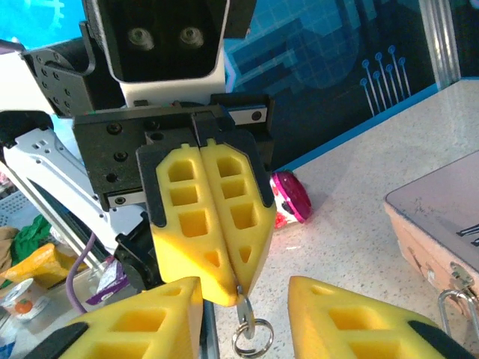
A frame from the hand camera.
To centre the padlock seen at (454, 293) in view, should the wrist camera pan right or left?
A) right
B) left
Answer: A
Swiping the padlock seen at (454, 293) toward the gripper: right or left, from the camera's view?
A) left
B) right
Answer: A
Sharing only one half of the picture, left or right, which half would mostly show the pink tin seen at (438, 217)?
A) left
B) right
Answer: B
